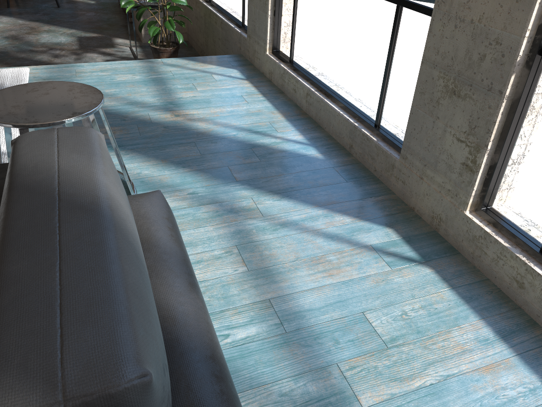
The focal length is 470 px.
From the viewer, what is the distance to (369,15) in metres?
2.38

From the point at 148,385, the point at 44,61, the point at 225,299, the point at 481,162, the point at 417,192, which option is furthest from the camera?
the point at 44,61

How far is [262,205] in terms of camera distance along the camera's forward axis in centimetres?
214

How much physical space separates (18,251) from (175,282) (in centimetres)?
45

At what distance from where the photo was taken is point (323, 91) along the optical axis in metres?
2.91

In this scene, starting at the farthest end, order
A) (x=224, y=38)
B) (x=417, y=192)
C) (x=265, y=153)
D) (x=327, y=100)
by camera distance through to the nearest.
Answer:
(x=224, y=38), (x=327, y=100), (x=265, y=153), (x=417, y=192)

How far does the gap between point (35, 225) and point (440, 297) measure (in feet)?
4.56

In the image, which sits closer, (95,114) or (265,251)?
(265,251)

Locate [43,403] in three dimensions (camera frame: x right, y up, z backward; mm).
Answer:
(-264, -231, -545)

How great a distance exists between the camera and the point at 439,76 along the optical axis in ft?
6.16

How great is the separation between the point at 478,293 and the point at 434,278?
0.52 ft

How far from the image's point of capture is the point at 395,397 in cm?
135

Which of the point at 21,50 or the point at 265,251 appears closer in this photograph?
the point at 265,251

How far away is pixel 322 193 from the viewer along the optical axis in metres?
2.26

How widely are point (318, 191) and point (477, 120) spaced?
797 mm

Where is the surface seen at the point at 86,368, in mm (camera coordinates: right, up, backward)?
(-228, -203, -580)

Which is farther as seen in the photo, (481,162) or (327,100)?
(327,100)

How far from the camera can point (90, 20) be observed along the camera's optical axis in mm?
6755

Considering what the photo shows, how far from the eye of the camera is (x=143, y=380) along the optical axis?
596 millimetres

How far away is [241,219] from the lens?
80.5 inches

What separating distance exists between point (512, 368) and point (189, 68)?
122 inches

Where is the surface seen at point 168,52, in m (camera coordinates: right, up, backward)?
(-1.07, 1.58, -4.91)

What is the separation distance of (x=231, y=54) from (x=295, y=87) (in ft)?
3.83
